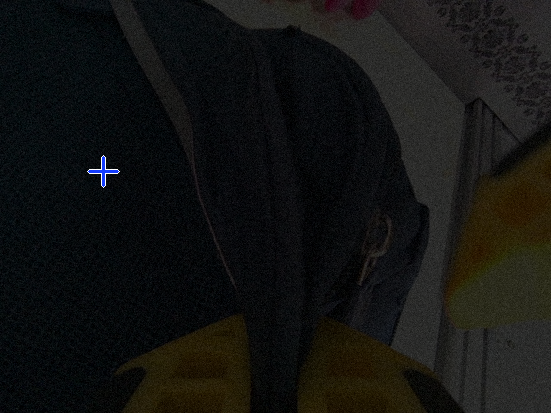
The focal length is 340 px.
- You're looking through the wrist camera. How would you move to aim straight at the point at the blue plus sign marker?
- left: 2.6 in; up: 1.1 in
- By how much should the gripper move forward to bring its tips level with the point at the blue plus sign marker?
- 2.2 in
